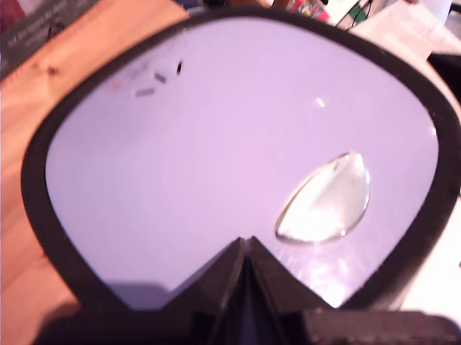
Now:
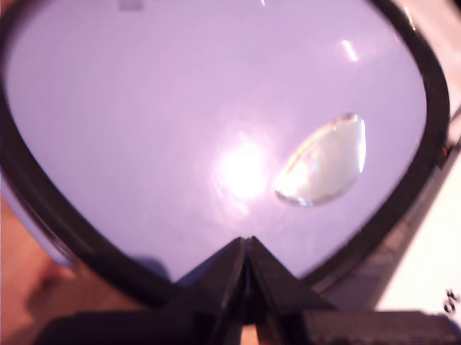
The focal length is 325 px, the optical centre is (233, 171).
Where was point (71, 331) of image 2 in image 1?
on the gripper
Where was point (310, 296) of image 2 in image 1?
on the gripper
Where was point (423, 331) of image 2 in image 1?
on the gripper
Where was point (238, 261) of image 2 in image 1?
on the gripper
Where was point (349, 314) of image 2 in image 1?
on the gripper
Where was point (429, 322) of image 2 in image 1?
on the gripper
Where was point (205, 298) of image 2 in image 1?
on the gripper
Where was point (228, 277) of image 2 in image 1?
on the gripper
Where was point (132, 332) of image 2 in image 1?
on the gripper
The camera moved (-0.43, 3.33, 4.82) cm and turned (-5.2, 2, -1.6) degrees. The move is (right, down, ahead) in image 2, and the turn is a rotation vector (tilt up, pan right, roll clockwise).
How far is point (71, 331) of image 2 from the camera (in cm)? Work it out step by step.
Match in image 1: it moves with the camera, so can't triangulate
Depth ≈ 5.5 cm
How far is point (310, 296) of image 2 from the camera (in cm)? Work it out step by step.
Match in image 1: it moves with the camera, so can't triangulate
Depth ≈ 8.4 cm
